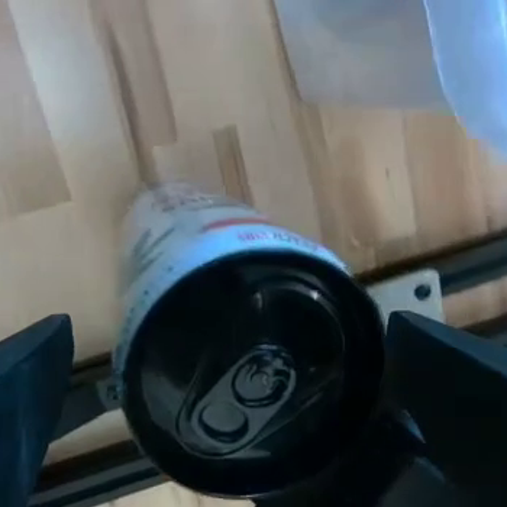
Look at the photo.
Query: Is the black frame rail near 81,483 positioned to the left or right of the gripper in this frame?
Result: left
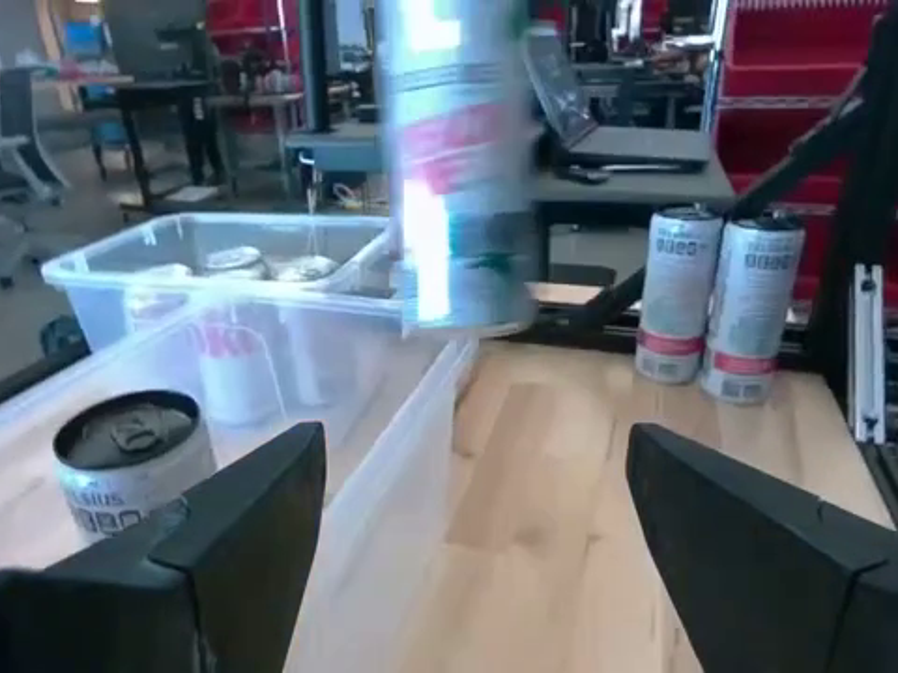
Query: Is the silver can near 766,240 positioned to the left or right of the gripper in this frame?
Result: right
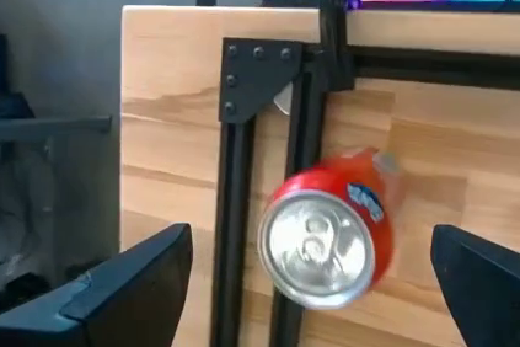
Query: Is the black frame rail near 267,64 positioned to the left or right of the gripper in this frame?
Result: left
